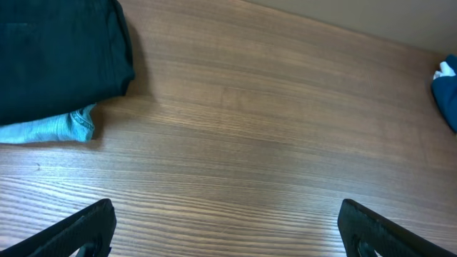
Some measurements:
Estimate the distance between the fingertips and the cloth seen at (68, 127). (Unit: inches) No need to be exact. Leave out the unit.

13

how far r the fingers from the black garment seen at (67, 63)
(Unit: inches) No need to be exact. Leave out the unit.

14

